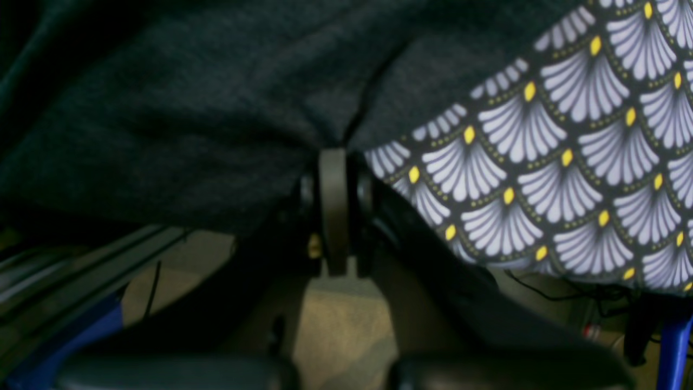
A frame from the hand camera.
Need depth of the dark cloth seen at 190,108 from the camera. -> 101 millimeters
At what distance from the camera does pixel 540,36 appear? -> 105 millimeters
distance from camera to pixel 455,205? -> 120 millimeters
